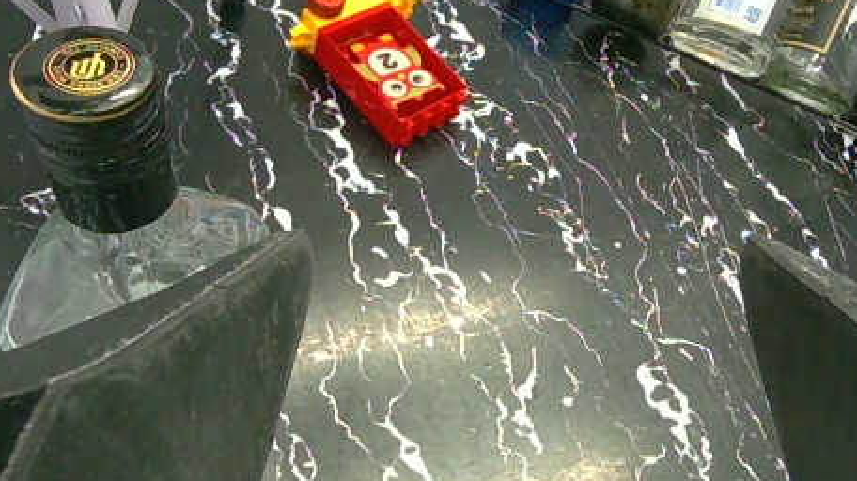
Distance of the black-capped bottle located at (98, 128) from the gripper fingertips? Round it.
Around 4in.

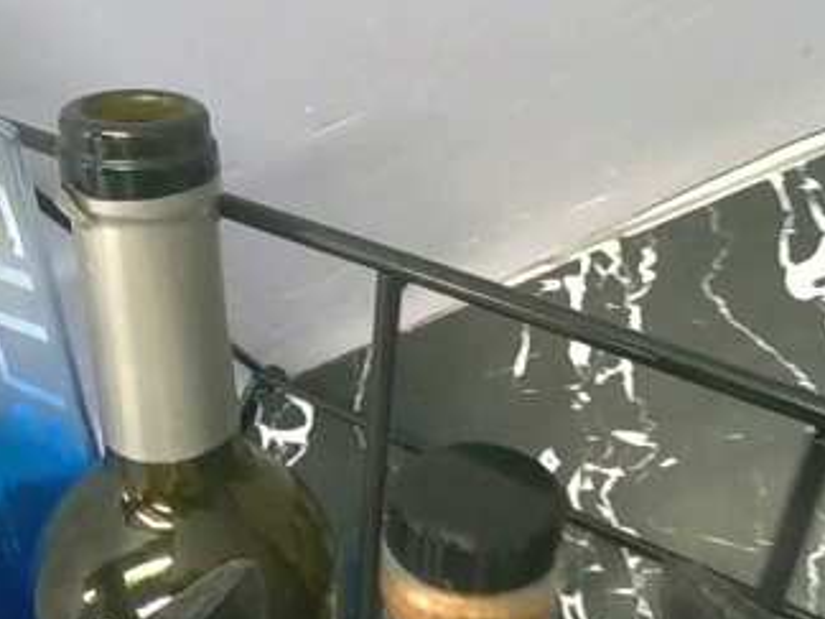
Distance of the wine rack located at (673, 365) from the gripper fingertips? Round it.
Around 2in.

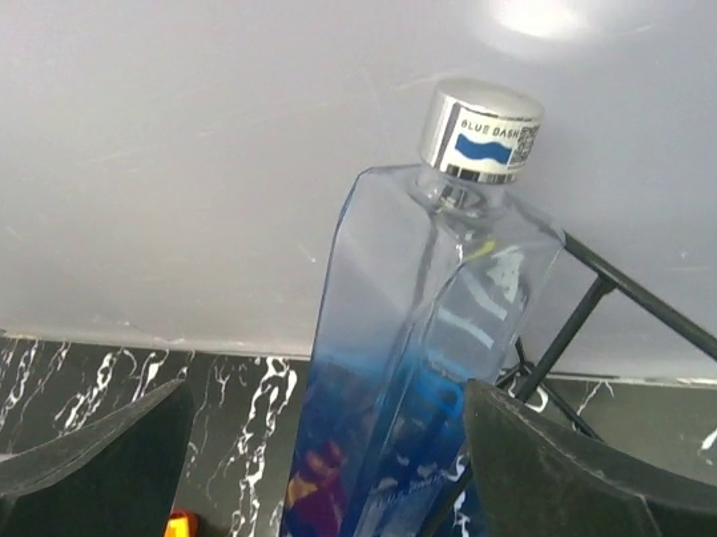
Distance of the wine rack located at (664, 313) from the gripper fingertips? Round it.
Around 4in.

